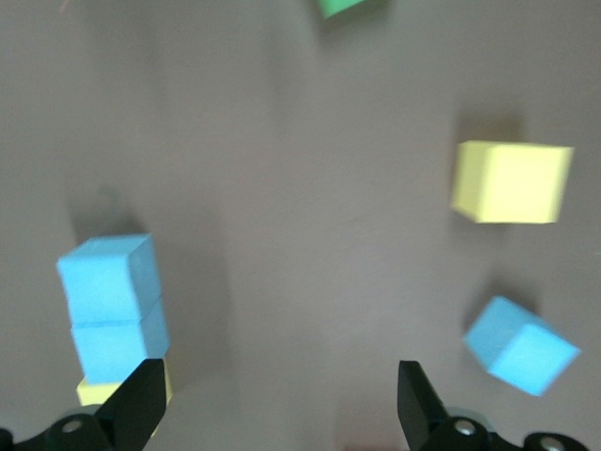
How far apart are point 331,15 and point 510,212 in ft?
0.73

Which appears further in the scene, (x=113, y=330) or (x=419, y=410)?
(x=113, y=330)

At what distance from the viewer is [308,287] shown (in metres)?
0.40

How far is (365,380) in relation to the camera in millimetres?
431

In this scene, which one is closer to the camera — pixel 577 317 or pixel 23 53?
pixel 23 53

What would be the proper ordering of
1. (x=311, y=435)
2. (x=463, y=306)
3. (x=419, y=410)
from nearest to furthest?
(x=419, y=410) → (x=463, y=306) → (x=311, y=435)

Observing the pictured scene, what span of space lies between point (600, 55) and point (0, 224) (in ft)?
1.88

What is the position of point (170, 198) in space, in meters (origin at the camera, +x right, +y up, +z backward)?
(-0.122, 0.025, -0.374)

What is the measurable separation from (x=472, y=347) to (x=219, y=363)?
0.27 metres

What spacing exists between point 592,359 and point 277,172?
1.328 ft

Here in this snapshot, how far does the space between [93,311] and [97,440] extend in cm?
27.3

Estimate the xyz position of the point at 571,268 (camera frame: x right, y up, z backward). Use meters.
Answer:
(0.280, -0.045, -0.400)

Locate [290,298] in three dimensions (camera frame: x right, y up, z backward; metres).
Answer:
(-0.010, -0.075, -0.403)

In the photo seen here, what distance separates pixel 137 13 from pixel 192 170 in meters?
0.14

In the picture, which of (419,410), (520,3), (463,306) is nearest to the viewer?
(419,410)

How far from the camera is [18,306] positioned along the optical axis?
40.0 centimetres

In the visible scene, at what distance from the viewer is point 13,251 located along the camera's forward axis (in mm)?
385

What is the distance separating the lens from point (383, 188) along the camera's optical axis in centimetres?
37.5

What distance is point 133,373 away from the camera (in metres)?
0.14

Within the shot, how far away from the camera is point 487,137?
36.4 cm

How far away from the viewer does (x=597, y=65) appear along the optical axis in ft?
1.15

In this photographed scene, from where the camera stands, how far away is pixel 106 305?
33.7 cm

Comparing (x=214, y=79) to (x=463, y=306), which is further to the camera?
(x=463, y=306)
